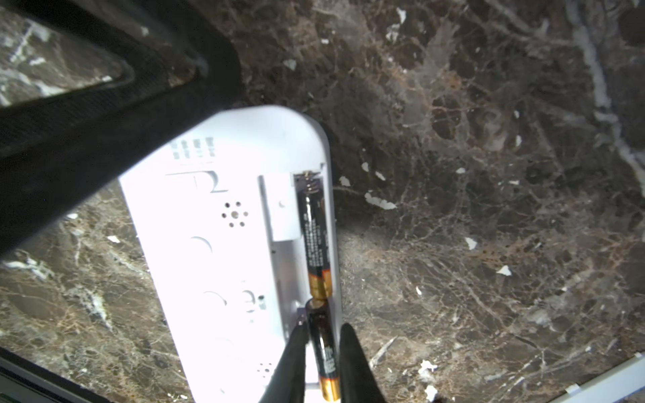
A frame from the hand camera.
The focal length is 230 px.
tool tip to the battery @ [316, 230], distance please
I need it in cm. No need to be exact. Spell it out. Four centimetres.
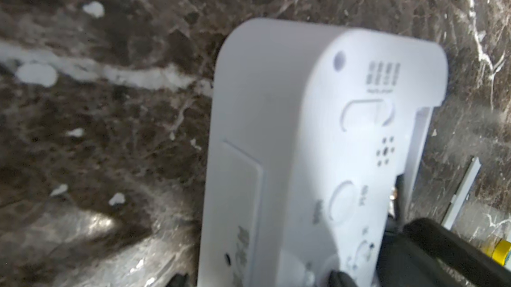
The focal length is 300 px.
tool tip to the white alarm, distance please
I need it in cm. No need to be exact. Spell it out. Six centimetres.
